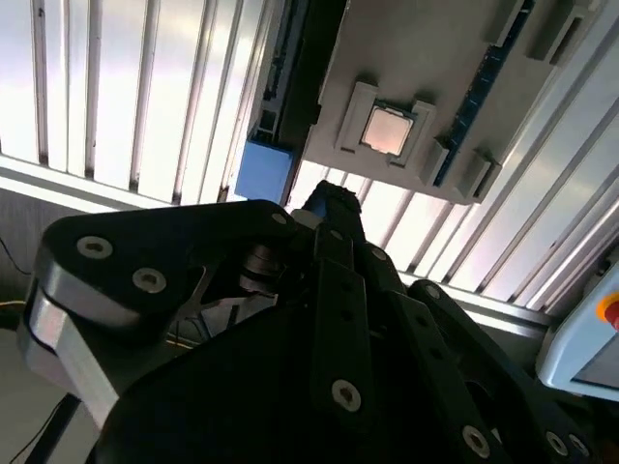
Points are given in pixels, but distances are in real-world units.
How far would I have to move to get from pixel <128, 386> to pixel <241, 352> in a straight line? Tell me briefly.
approx 0.020 m
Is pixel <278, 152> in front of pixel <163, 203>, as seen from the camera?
Yes.
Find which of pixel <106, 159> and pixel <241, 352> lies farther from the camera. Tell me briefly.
My answer is pixel <106, 159>.
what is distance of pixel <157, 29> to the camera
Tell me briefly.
That's 0.282 m.
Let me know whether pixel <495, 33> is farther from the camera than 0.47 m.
No.
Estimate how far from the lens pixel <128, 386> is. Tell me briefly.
0.063 m.
